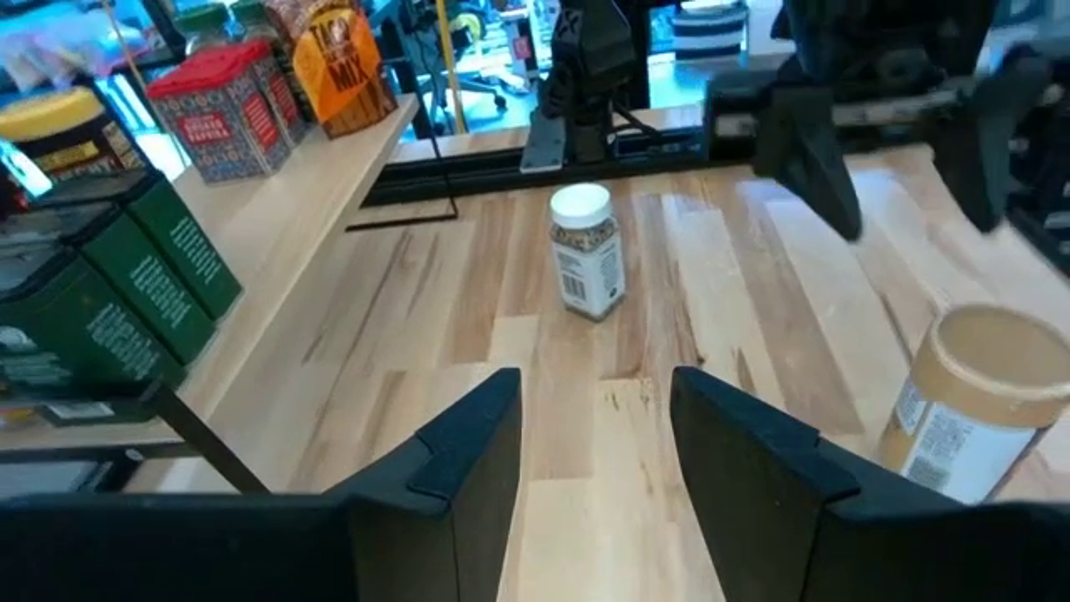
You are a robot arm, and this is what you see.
(1) How long is the white-lidded jar in actual size? Round it. Reply in plain English.
Solution: 11cm, roughly.
(2) From this photo, how wide is the white-lidded jar? Round it. Reply in plain English.
Solution: Maybe 5cm.
(3) How much distance separates the camera from the white-lidded jar? Round it. Reply in plain English.
Solution: 41cm or so.
